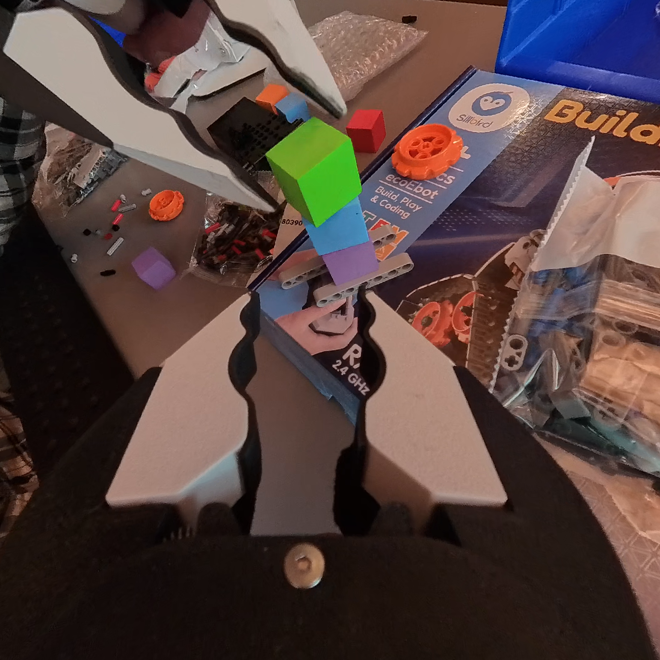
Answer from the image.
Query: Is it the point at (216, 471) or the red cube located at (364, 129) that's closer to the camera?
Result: the point at (216, 471)
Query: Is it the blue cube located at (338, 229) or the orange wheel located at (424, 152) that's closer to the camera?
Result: the blue cube
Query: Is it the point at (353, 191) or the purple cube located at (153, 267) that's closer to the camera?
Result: the point at (353, 191)
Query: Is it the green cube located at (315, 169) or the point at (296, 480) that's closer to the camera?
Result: the green cube located at (315, 169)
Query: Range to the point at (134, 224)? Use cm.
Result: approximately 38cm
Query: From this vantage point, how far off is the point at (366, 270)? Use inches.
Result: approximately 7in
